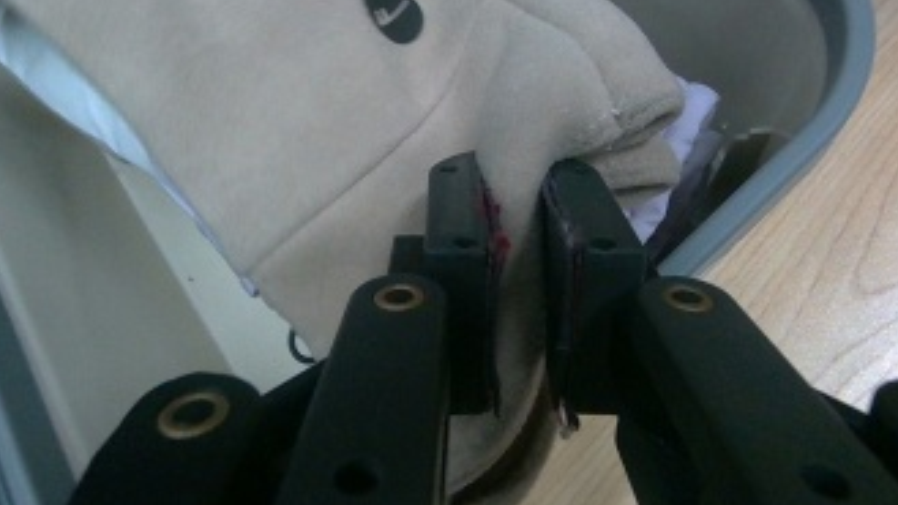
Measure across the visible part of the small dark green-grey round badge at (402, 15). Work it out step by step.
Real size ≈ 1.1 cm
Endpoints: (372, 15), (421, 15)
Size in pixels = 421 − 372 = 49 px
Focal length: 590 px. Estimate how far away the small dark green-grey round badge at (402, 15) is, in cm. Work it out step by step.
Distance from the camera = focal length × real size / size in pixels = 590 × 1.1 / 49 = 13.2 cm
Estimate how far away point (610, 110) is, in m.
0.104
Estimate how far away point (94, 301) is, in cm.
18.2
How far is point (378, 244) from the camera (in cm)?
10.1
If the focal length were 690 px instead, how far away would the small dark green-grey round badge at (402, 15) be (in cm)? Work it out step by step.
Distance from the camera = focal length × real size / size in pixels = 690 × 1.1 / 49 = 15.5 cm
